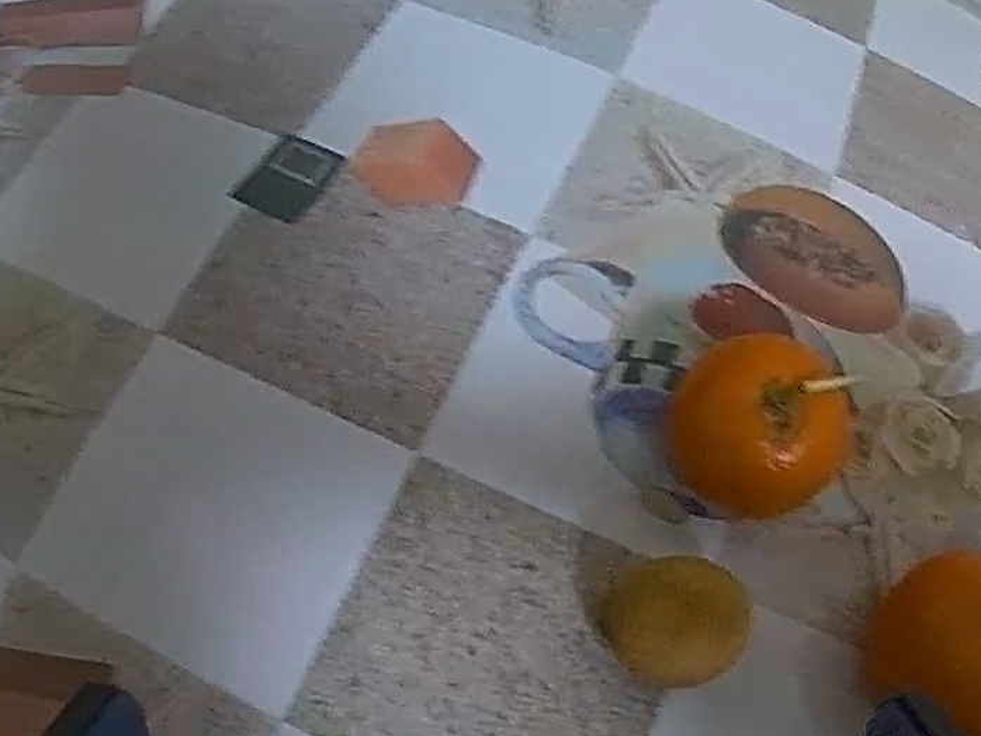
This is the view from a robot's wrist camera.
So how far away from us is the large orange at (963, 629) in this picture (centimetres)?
Roughly 14.3 cm

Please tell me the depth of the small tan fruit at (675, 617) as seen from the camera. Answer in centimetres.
Roughly 15.1 cm

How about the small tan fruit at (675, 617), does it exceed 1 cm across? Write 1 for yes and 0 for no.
1

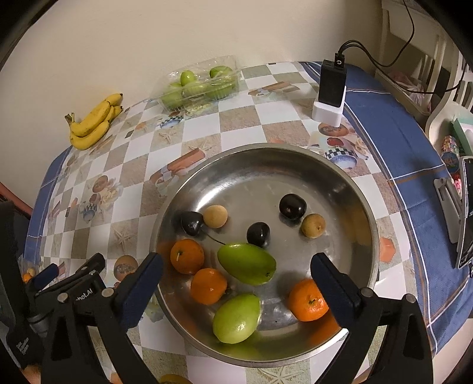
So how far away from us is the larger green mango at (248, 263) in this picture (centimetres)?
Roughly 15.2 cm

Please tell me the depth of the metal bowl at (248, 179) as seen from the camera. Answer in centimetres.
Roughly 22.2 cm

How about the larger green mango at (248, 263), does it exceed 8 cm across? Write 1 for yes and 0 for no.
0

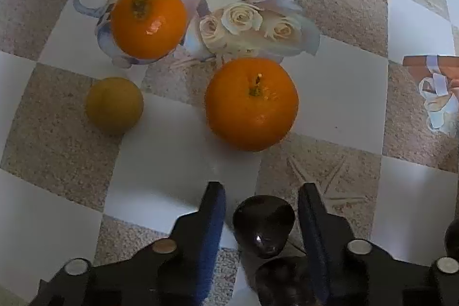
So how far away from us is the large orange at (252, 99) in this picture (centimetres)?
Roughly 11.4 cm

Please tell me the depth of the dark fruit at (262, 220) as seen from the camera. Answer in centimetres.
Roughly 11.1 cm

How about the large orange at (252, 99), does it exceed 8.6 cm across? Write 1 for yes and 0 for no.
0

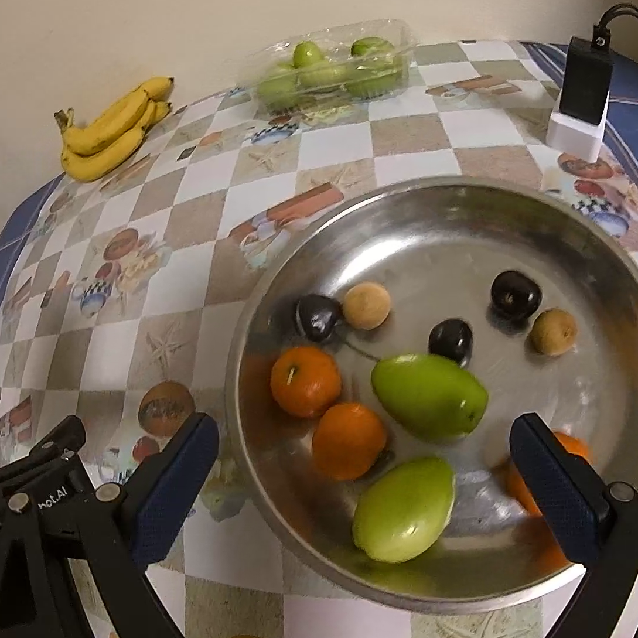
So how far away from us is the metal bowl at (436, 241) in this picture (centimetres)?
Roughly 22.3 cm

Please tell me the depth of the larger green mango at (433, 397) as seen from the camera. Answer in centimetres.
Roughly 15.2 cm

